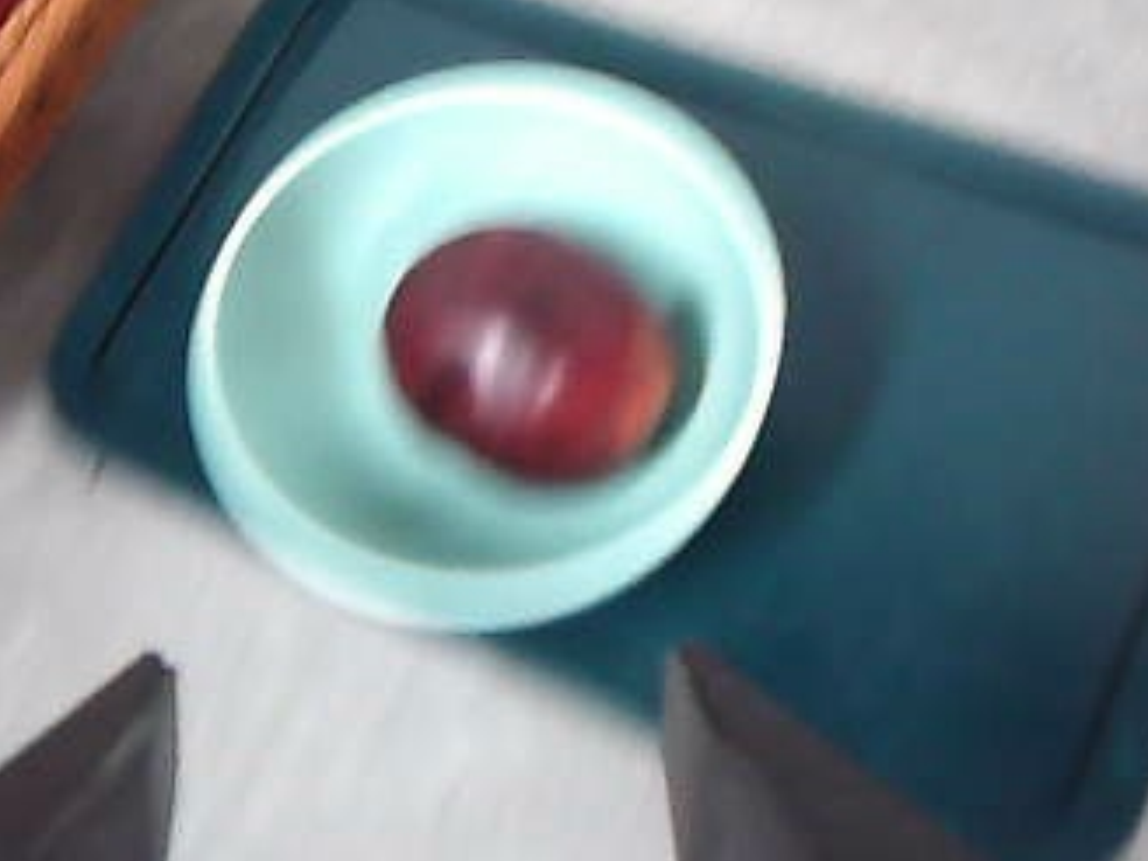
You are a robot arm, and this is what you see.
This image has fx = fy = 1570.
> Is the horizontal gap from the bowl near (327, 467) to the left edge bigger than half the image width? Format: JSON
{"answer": "no"}
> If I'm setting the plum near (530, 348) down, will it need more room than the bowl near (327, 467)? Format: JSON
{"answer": "no"}
